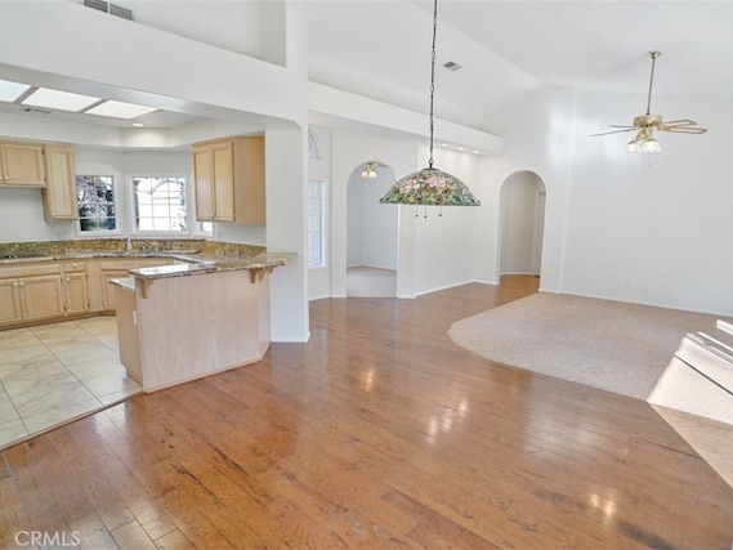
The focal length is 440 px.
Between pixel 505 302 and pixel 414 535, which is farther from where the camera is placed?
pixel 505 302

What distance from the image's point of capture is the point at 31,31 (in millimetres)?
2734

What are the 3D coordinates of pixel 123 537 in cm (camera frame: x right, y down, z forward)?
(-116, 125, 212)

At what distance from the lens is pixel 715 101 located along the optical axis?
6481 millimetres

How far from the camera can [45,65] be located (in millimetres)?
2793

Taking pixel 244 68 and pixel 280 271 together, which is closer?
pixel 244 68

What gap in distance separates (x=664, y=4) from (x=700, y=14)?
0.33 meters

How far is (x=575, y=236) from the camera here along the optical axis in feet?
26.6

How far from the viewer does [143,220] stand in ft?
22.8

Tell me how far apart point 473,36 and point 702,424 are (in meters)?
4.98

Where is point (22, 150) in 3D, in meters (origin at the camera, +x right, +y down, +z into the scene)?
(-4.31, -1.57, 5.60)

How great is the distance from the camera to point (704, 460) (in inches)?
112

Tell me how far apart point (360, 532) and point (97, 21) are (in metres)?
3.54

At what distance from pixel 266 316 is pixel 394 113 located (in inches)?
127

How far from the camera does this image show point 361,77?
20.5 feet

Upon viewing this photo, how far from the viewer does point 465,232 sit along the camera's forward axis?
9180 mm

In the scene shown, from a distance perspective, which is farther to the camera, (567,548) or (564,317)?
(564,317)

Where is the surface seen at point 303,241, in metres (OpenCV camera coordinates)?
(-0.70, -0.37, 4.93)

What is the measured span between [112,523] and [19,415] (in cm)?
166

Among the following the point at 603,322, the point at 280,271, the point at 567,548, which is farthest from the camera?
the point at 603,322

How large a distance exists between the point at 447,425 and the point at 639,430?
140 centimetres

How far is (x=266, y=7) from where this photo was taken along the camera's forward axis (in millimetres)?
4257

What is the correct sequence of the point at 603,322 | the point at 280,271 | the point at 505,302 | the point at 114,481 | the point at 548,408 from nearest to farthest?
the point at 114,481, the point at 548,408, the point at 280,271, the point at 603,322, the point at 505,302
